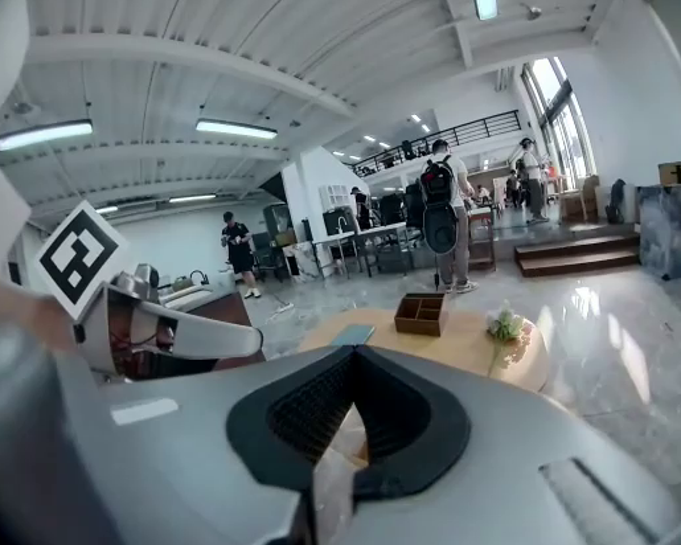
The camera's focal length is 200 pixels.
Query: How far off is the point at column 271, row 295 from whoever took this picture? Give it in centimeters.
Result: I'd say 355.6 cm.
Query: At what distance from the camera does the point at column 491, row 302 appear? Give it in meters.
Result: The depth is 1.460 m.
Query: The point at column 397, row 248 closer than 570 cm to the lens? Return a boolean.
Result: true
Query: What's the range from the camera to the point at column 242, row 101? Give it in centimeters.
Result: 183.5 cm.
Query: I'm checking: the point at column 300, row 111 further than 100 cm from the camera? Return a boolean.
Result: true
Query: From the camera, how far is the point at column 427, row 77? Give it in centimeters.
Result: Maybe 167.9 cm.
